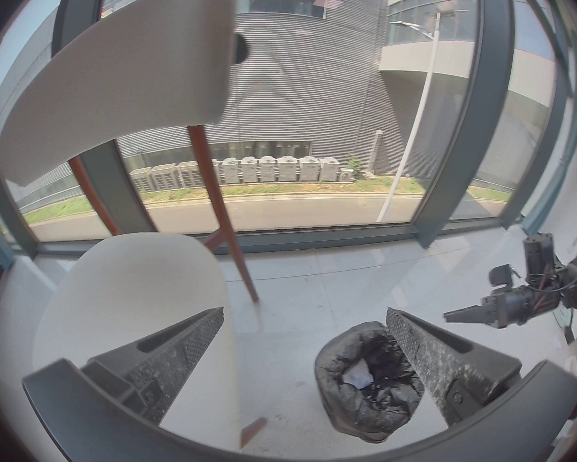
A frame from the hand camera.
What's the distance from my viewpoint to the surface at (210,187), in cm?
27.4 centimeters
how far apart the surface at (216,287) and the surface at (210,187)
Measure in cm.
16.0 centimeters
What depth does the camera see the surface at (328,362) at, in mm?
310 millimeters
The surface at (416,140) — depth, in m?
0.584 meters
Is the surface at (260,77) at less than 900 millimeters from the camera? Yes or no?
yes
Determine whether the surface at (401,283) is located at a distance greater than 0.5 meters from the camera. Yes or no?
yes
